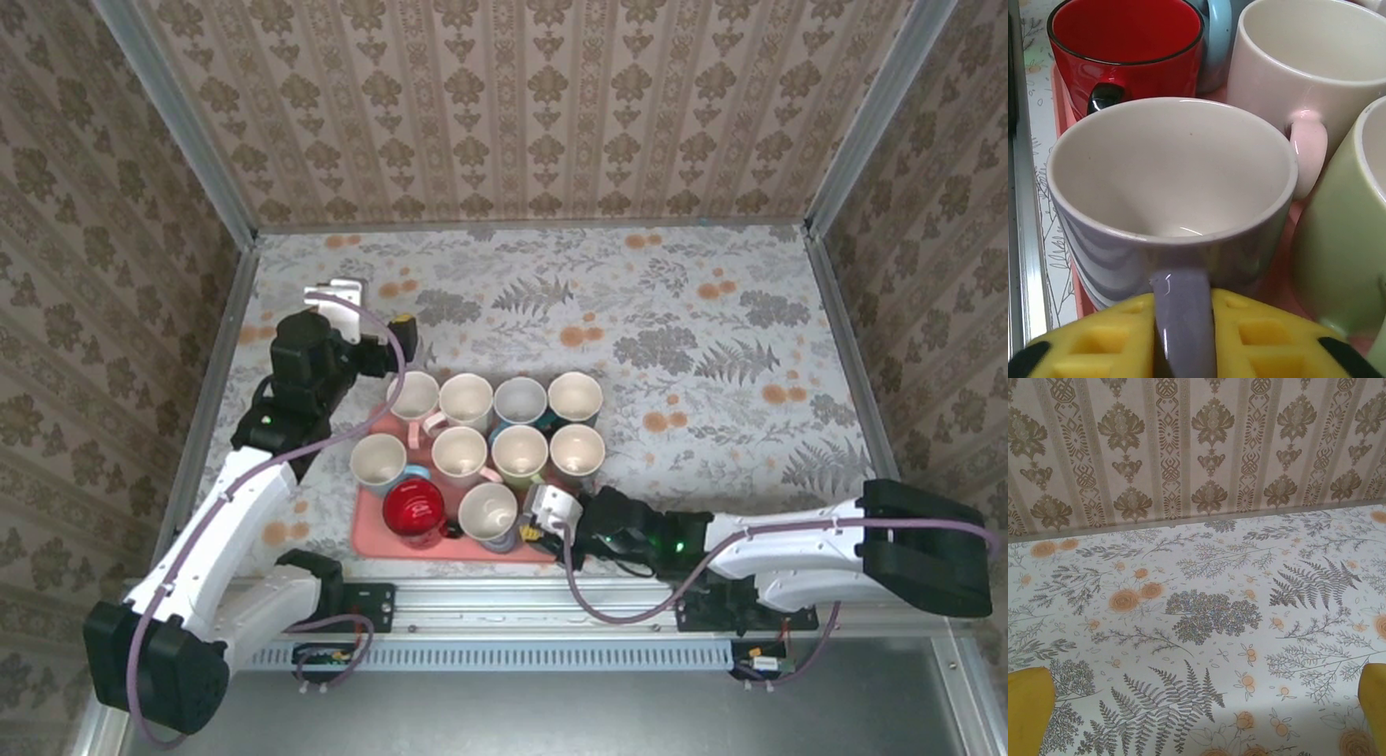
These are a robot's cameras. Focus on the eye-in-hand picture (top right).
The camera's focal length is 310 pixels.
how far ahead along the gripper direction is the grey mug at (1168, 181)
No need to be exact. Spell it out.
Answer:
seven centimetres
